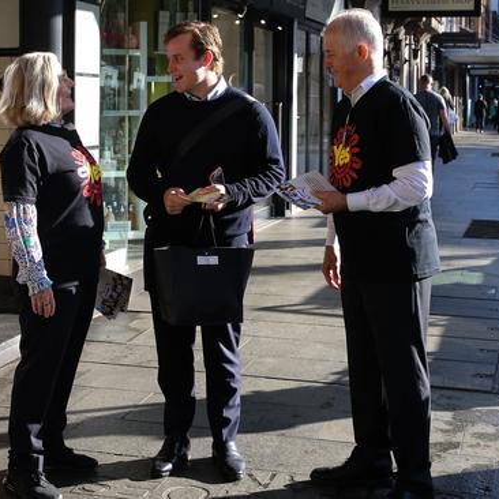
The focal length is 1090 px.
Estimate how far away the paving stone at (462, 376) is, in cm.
642.2
